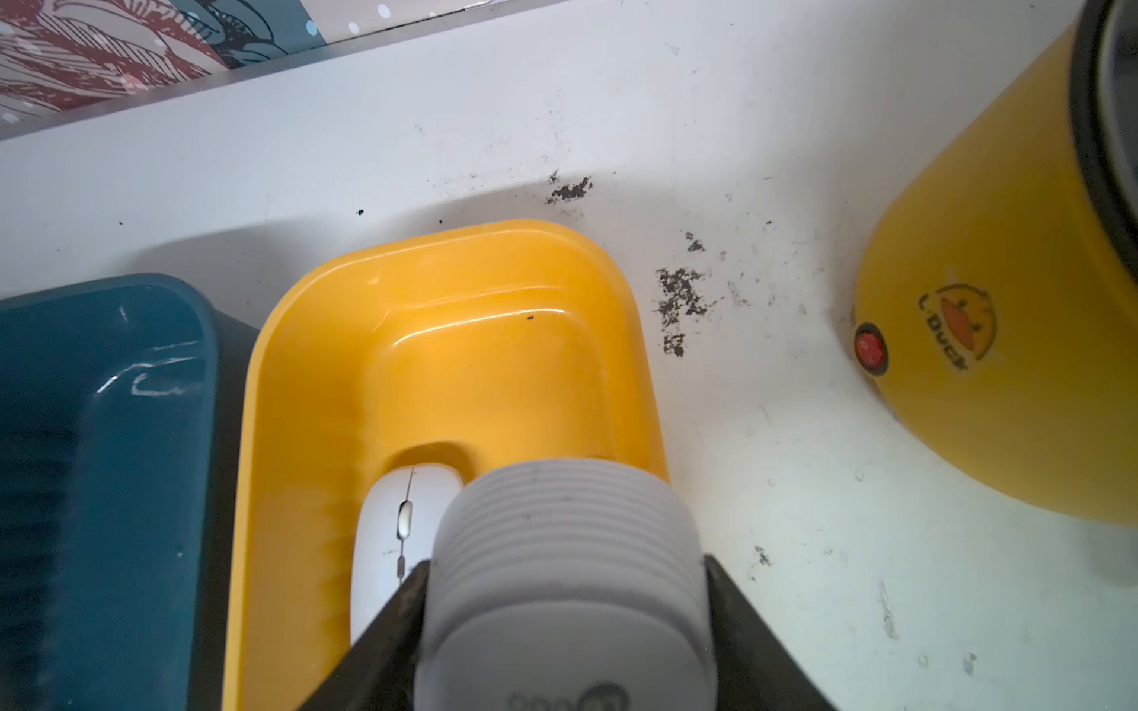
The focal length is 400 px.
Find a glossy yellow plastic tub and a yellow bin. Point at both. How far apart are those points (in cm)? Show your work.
Glossy yellow plastic tub: pixel (456, 349), depth ≈ 22.4 cm
Yellow bin: pixel (997, 334), depth ≈ 12.2 cm
Difference across the image ≈ 19.4 cm
Depth difference = 22.4 - 12.2 = 10.2 cm
Straight-line distance = sqrt(difference across the image^2 + depth difference^2) = sqrt(19.4^2 + 10.2^2) = 21.9 cm
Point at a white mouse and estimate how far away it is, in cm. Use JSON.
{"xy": [412, 492], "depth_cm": 19.0}
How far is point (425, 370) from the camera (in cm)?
22.3
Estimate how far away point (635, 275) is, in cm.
22.5
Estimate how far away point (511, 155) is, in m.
0.26
